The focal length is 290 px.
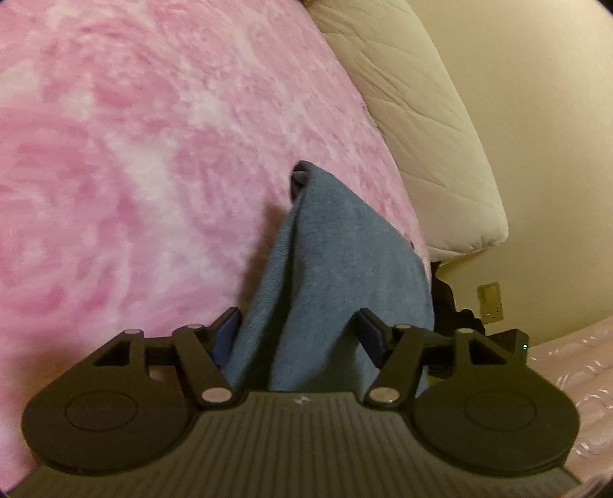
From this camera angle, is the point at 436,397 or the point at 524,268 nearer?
the point at 436,397

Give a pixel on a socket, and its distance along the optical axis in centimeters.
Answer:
[490, 303], 92.6 centimeters

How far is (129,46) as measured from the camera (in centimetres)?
14.5

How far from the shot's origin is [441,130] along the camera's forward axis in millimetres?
614

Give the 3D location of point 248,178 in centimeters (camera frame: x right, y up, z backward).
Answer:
(-4.1, 5.1, -21.8)

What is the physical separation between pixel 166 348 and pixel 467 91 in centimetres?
95.4

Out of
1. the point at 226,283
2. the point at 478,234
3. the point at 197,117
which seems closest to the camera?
the point at 226,283

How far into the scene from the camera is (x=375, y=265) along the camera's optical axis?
0.19m

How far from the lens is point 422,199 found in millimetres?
669

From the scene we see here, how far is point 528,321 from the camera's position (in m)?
0.87

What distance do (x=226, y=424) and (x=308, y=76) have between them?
47.9cm

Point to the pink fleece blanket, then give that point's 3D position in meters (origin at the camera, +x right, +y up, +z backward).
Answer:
(134, 172), at (-0.093, 0.039, -0.136)

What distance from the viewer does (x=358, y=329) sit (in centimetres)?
14.5

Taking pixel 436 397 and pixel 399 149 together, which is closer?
pixel 436 397

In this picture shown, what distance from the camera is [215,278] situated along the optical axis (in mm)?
162

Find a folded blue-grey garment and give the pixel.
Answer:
(326, 268)

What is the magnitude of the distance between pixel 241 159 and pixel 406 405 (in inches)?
8.11

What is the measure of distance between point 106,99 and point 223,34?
0.20 metres

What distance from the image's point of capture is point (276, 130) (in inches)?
10.92

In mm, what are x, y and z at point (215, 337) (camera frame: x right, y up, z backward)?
(-33, -36, -101)
